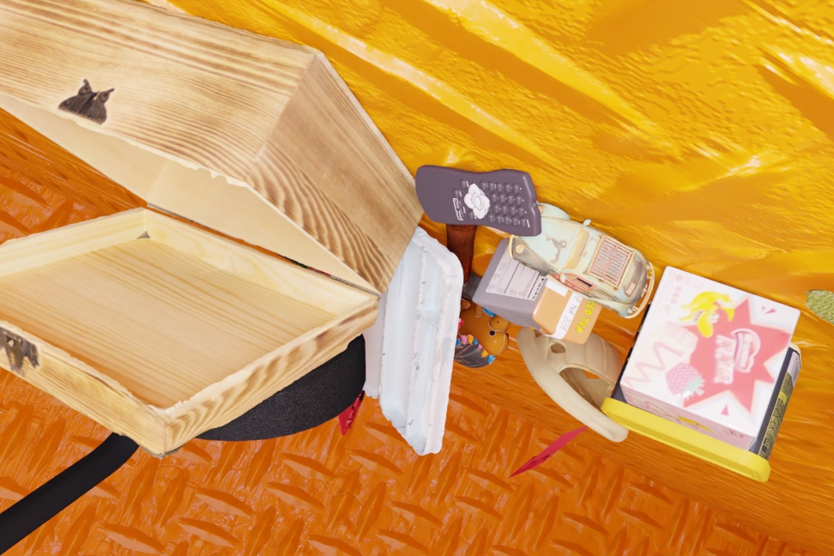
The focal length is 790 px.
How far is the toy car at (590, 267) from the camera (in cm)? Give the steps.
Edge pixels: (513, 236), (645, 307)
Physical size ≈ 10.2 cm
Size in pixels = √((645 − 513)² + (307 − 236)²) = 150 px
Distance from the camera = focal length × physical size ÷ size in pixels = 790 × 10.2 ÷ 150 = 53.7 cm
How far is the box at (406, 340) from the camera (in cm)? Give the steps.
Edge pixels: (423, 229), (396, 430)
Physical size ≈ 18.9 cm
Size in pixels = √((423 − 396)² + (430 − 229)²) = 203 px
Distance from the camera = focal length × physical size ÷ size in pixels = 790 × 18.9 ÷ 203 = 73.6 cm
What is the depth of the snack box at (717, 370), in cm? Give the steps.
Edge pixels: (637, 332), (778, 381)
Physical size ≈ 10.6 cm
Size in pixels = √((778 − 637)² + (381 − 332)²) = 149 px
Distance from the camera = focal length × physical size ÷ size in pixels = 790 × 10.6 ÷ 149 = 56.2 cm
